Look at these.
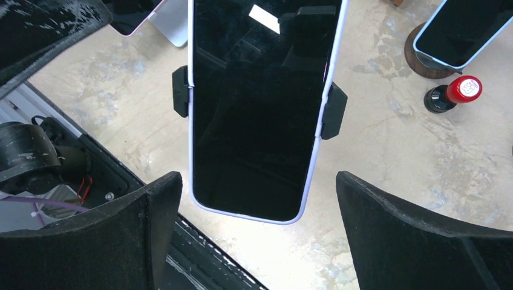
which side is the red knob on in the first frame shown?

right

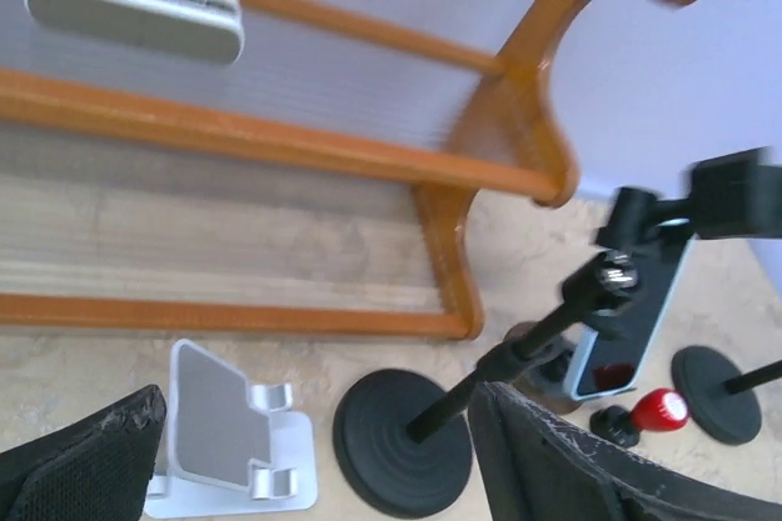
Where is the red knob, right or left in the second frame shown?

right

